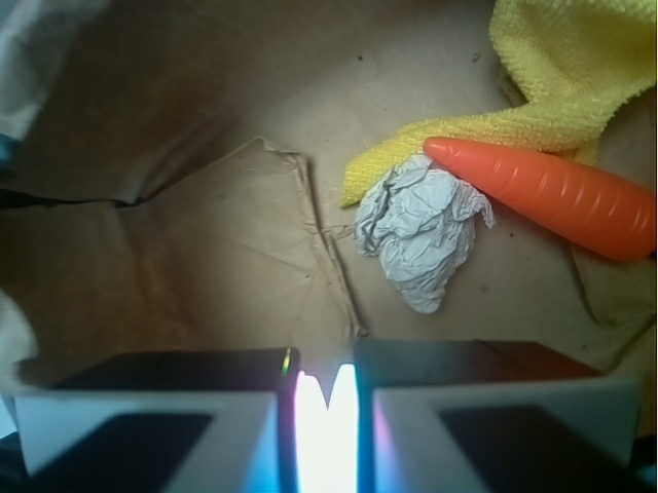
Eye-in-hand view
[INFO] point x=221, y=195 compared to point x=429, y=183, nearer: point x=429, y=183
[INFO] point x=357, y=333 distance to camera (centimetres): 16.1
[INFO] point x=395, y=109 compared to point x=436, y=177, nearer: point x=436, y=177
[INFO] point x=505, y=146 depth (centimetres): 12.0
